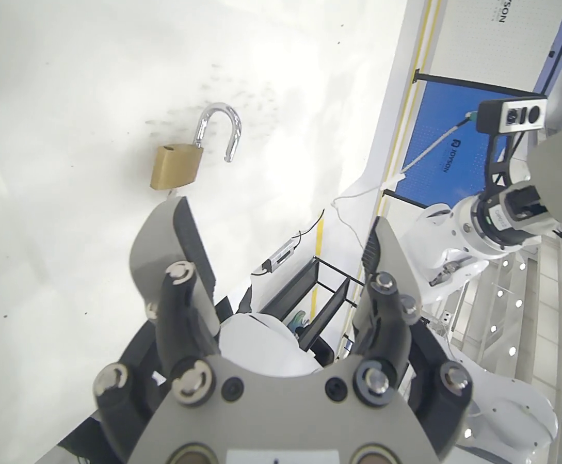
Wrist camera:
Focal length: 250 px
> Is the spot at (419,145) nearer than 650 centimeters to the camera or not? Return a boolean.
true
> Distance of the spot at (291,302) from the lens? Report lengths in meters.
around 2.292 meters
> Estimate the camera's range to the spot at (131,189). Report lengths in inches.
around 7.7 inches
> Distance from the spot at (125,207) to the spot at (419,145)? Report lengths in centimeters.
around 318.9 centimeters
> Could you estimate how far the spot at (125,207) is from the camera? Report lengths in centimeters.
around 19.8 centimeters
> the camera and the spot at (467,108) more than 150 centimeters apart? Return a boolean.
true
